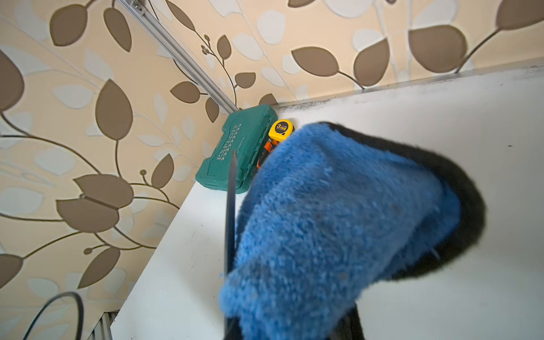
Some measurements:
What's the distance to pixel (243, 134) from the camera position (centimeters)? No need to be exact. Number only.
51

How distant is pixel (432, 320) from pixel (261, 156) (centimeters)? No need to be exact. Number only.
38

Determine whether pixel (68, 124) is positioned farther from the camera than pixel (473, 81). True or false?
true

